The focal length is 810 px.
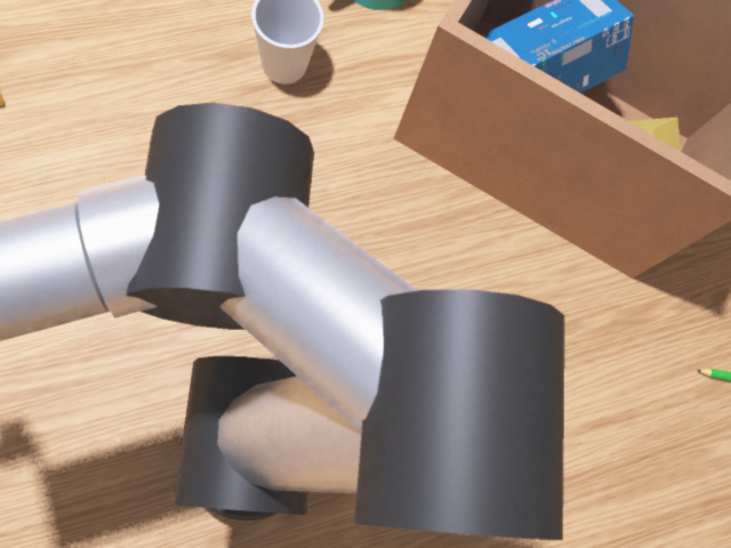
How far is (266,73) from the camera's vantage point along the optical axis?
875 millimetres

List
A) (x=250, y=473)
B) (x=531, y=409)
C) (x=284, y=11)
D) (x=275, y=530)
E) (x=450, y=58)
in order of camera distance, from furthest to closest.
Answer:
(x=284, y=11), (x=275, y=530), (x=450, y=58), (x=250, y=473), (x=531, y=409)

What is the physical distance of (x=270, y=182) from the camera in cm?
42.7

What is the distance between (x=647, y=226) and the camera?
0.77 meters

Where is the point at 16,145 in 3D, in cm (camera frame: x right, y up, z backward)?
(-35.5, 13.1, -82.2)

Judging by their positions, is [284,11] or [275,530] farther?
[284,11]

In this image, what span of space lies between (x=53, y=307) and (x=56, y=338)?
38.2 centimetres

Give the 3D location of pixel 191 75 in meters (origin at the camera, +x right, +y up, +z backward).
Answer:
(-0.187, 0.213, -0.869)

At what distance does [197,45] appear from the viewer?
34.65 inches

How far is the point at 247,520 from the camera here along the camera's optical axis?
725mm

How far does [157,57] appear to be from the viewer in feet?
2.85

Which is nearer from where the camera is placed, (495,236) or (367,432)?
(367,432)

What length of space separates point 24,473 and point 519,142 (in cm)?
55.0

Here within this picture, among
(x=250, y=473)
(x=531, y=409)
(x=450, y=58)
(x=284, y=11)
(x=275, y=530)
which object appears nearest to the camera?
(x=531, y=409)

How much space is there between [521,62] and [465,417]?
0.42 meters

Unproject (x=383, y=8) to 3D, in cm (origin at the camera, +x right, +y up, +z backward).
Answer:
(2.0, 30.2, -92.1)

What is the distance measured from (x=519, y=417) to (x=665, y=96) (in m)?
0.66

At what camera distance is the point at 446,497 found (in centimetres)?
33.0

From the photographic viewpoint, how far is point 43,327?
1.422ft

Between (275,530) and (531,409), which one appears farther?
(275,530)

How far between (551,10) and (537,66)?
0.233 ft

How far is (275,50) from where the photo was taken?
80.3 centimetres

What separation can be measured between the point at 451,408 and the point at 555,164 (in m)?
0.47
